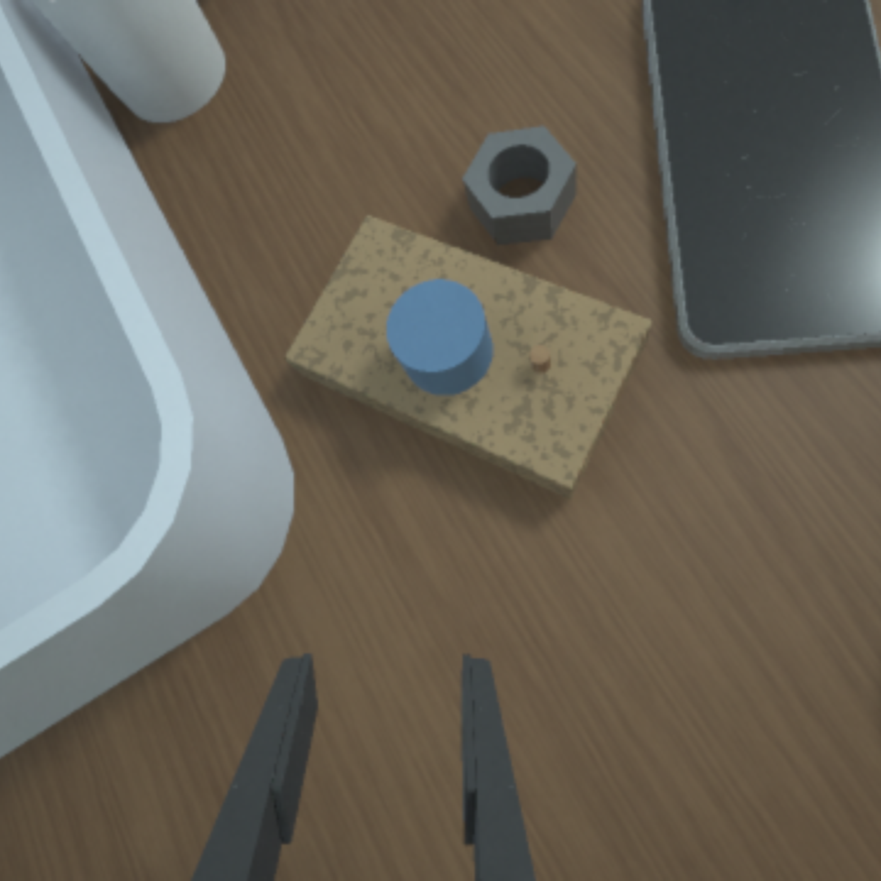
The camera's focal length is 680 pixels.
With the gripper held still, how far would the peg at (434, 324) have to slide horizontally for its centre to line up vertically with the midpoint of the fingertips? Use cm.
9.2 cm
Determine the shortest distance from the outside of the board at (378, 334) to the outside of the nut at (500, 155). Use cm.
1.3 cm
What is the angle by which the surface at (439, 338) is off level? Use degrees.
0°
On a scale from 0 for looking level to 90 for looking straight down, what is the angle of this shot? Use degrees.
71°
